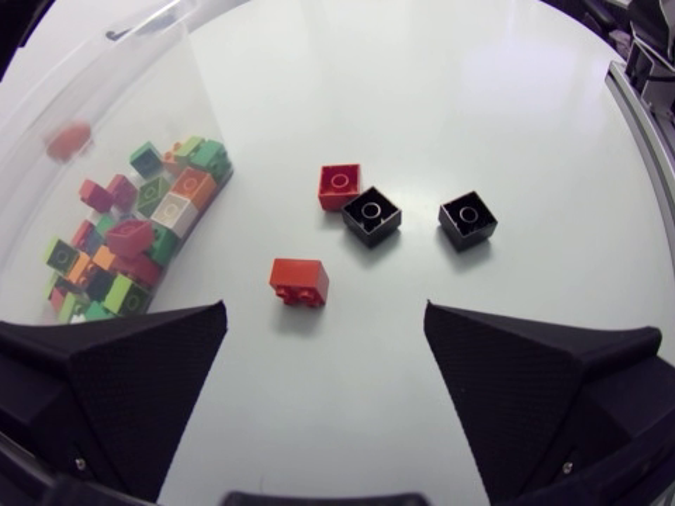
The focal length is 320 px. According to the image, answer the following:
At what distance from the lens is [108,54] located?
11.9 cm

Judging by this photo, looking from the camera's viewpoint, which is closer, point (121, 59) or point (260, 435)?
point (121, 59)

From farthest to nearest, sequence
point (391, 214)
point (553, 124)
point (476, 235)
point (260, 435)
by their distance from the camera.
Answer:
point (553, 124), point (391, 214), point (476, 235), point (260, 435)

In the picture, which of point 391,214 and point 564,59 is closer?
point 391,214

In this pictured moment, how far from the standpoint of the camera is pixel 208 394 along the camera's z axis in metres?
0.201

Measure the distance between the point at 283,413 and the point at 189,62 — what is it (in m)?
0.262

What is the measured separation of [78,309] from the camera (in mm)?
167

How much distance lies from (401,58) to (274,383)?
399 millimetres

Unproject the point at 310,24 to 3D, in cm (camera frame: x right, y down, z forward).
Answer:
(-4.6, -40.7, 46.3)

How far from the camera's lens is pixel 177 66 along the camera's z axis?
0.599ft

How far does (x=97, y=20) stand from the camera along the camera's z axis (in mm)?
368

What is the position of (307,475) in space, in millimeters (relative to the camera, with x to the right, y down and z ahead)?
(-17, 143, 167)

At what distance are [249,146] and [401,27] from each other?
1.084 feet

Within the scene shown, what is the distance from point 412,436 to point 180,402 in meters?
0.151

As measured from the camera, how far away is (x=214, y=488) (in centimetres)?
16.6

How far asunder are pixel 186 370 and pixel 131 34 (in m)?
0.187

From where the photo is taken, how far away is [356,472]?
0.164m

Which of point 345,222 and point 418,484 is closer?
point 418,484

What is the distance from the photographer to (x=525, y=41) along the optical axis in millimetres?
357

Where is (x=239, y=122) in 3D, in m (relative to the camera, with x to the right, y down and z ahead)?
(-0.115, -0.152, 0.340)

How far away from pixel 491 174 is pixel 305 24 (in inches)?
17.75

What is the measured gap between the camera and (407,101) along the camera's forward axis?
12.21 inches

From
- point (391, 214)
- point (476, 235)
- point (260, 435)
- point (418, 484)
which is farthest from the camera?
point (391, 214)
